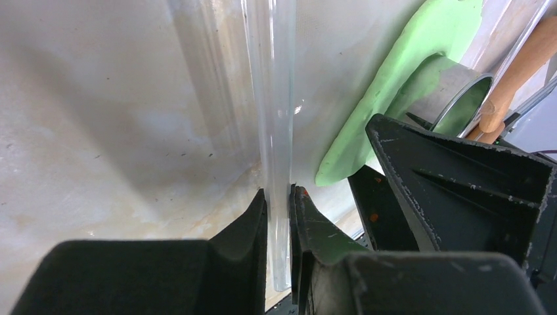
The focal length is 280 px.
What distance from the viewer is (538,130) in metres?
0.72

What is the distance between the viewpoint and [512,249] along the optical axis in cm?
10.9

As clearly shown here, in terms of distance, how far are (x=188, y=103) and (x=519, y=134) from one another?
91.3 centimetres

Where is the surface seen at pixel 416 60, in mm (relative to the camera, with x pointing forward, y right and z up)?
(158, 75, 54)

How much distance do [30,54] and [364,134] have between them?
0.501 ft

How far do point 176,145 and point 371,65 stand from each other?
0.351 feet

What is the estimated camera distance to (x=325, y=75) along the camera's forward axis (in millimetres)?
132

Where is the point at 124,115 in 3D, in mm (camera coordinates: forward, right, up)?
(86, -49, 13)

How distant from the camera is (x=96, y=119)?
8.2cm

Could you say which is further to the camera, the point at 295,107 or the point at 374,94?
the point at 374,94

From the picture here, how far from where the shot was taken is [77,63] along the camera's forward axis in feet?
0.23

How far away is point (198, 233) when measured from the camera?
150 millimetres

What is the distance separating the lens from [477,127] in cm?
39.3

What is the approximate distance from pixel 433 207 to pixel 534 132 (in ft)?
2.75

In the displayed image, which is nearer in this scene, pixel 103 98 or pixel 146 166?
pixel 103 98

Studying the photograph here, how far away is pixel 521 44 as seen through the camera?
27.5 cm

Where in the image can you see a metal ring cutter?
(453, 85)
